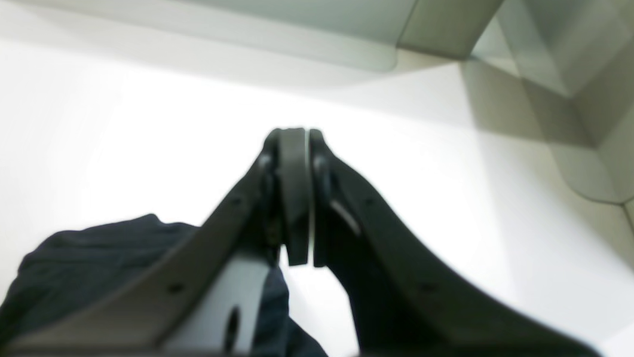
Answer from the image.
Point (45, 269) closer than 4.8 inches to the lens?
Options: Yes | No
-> No
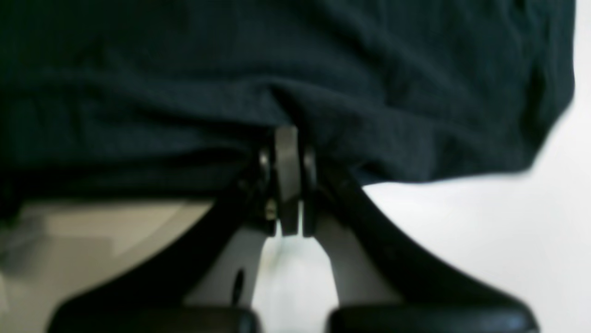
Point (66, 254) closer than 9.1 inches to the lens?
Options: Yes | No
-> Yes
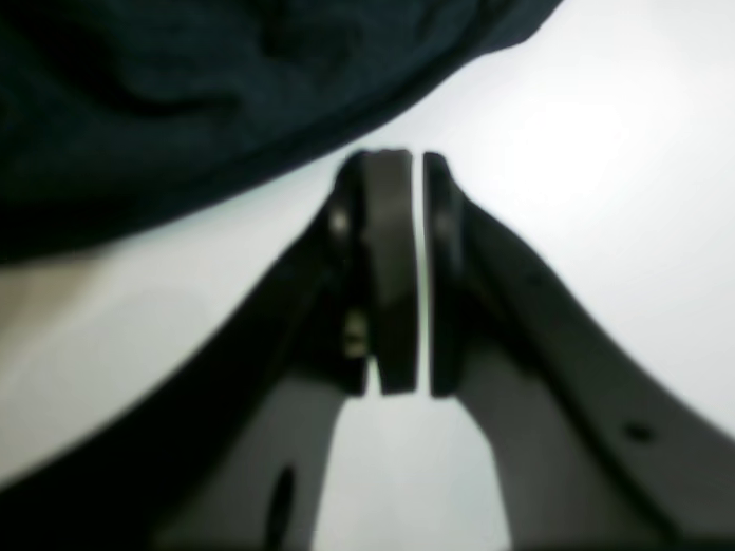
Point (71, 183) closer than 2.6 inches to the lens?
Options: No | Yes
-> No
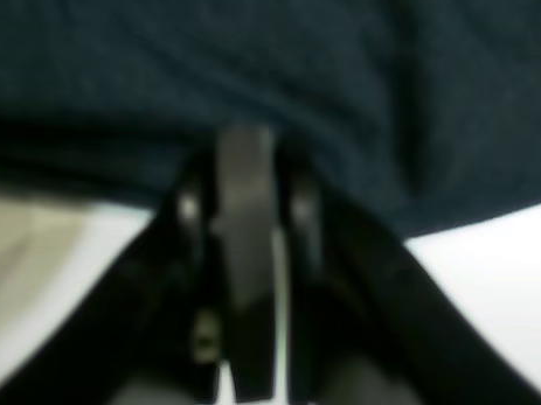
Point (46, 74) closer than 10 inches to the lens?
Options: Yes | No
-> Yes
